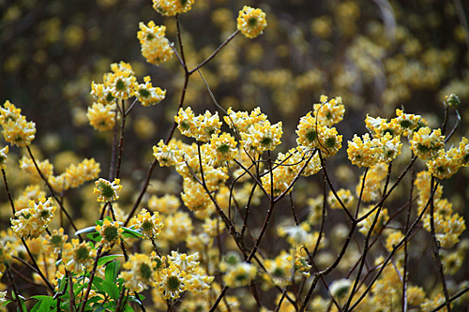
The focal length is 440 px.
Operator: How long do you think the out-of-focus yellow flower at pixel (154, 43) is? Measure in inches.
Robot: Probably 2.4 in.
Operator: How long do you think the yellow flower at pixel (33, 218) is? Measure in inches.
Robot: Probably 2.1 in.
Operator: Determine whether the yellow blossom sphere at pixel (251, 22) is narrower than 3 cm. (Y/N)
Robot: N
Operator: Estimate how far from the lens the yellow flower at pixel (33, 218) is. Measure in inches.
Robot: Roughly 18.7 in.
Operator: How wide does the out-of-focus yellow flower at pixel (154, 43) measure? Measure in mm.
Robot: About 37 mm, judging by the image.
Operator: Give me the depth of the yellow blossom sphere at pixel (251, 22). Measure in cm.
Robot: It's roughly 60.3 cm from the lens.
